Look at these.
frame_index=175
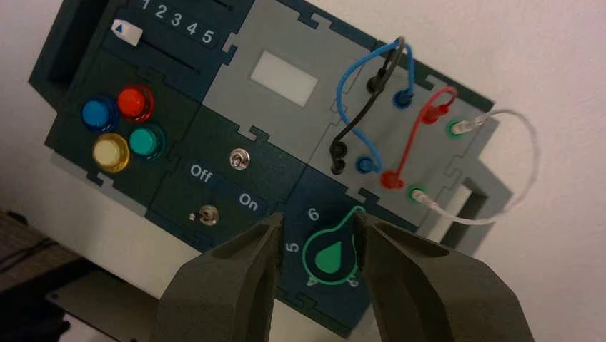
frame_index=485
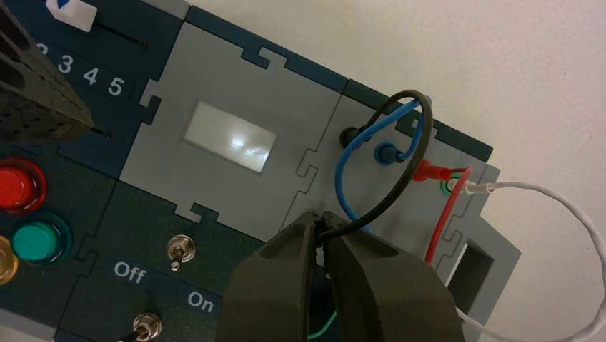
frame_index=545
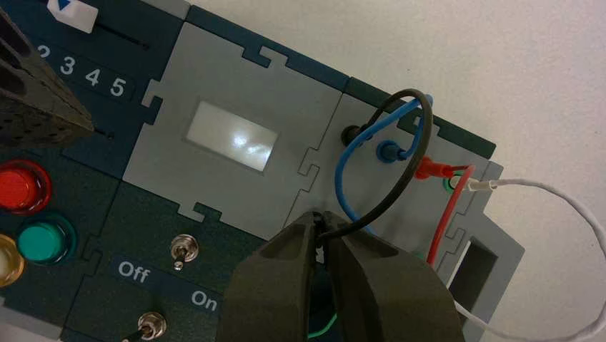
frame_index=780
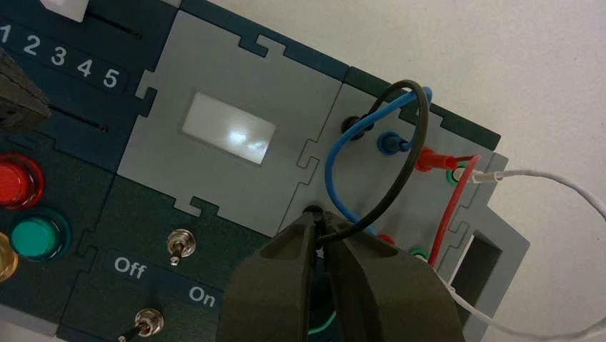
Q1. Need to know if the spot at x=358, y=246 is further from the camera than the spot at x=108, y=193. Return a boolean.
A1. false

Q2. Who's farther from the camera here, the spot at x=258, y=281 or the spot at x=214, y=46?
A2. the spot at x=214, y=46

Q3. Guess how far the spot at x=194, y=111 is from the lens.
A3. approx. 0.169 m

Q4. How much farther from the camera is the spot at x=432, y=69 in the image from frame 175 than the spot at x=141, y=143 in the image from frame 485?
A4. 0.050 m

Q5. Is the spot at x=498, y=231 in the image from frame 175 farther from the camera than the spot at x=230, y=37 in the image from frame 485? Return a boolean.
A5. true

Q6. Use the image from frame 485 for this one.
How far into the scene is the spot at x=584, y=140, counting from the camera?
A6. approx. 0.274 m

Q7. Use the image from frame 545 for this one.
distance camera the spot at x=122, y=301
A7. approx. 0.182 m

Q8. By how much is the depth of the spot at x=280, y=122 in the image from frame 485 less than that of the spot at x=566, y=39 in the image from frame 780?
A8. 0.082 m

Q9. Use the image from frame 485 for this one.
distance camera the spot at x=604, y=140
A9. approx. 0.275 m

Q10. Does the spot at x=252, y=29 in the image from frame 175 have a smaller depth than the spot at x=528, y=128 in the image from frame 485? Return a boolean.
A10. true

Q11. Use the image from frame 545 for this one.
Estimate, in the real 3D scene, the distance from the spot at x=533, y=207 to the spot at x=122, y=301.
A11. approx. 0.336 m

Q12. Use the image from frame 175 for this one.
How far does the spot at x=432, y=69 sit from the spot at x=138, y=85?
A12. approx. 0.230 m

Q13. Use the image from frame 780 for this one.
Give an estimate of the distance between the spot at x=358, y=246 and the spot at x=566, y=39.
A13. approx. 0.294 m

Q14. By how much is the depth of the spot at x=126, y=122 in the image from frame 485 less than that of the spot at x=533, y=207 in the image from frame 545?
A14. 0.103 m

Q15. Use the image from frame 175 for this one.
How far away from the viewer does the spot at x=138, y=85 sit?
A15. approx. 0.246 m

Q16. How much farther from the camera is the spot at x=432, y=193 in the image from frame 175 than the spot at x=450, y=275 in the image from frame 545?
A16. 0.041 m

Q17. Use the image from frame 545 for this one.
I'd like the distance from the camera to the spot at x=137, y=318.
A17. approx. 0.183 m

